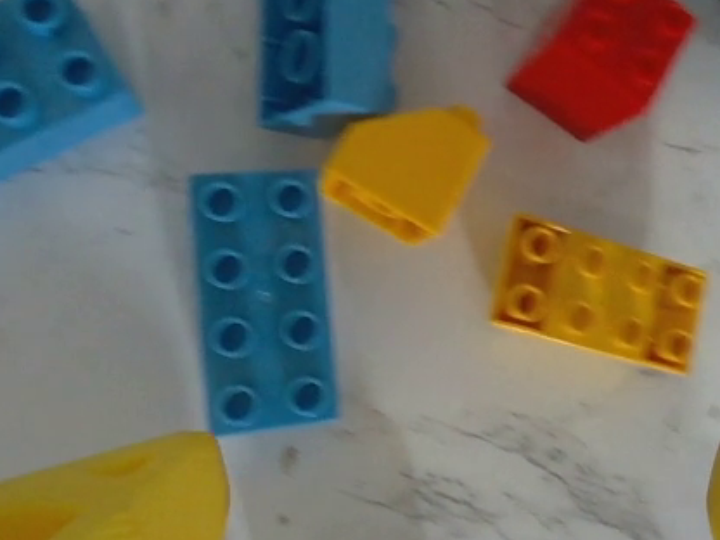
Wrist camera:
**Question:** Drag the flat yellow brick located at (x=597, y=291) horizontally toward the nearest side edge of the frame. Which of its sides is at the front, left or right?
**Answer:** Right.

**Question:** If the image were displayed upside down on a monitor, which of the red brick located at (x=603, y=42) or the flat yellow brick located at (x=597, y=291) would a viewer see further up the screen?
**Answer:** The flat yellow brick.

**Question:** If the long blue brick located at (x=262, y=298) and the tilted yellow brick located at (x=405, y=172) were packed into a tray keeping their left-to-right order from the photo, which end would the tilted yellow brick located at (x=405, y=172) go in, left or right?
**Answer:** Right.

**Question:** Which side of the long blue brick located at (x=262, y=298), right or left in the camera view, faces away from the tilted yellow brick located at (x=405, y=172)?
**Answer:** Left.

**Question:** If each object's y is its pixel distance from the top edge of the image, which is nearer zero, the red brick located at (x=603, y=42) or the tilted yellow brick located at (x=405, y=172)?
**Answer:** The red brick.

